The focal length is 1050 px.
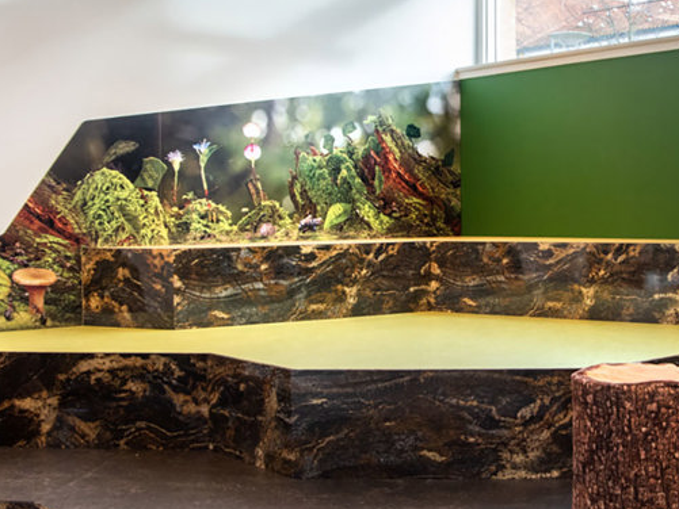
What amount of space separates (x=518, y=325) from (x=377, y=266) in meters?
0.79

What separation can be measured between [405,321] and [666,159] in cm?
141

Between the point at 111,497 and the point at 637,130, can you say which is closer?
the point at 111,497

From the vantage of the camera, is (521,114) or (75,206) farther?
(521,114)

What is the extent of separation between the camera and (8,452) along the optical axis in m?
3.52

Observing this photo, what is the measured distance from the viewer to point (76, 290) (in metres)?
4.51

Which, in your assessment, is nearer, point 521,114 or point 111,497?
point 111,497

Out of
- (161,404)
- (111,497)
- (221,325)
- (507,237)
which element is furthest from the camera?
(507,237)

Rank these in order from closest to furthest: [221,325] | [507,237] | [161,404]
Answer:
[161,404] → [221,325] → [507,237]

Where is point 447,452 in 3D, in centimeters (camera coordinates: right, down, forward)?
(32, 57, 305)

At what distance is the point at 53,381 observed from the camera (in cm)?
361

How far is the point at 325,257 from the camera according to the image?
4595 mm

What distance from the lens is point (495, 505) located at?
2737mm

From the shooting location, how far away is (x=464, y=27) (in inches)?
225

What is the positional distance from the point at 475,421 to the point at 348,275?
1.70 meters

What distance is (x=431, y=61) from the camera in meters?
5.58

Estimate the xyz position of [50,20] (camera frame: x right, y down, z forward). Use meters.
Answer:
(-1.14, -0.93, 4.34)

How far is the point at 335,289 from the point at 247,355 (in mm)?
1234

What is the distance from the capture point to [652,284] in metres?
4.14

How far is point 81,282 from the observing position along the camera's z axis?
4516 mm

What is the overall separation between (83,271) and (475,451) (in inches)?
82.8

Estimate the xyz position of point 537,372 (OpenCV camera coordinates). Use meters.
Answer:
(0.58, 0.35, 3.05)

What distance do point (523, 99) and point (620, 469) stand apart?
126 inches
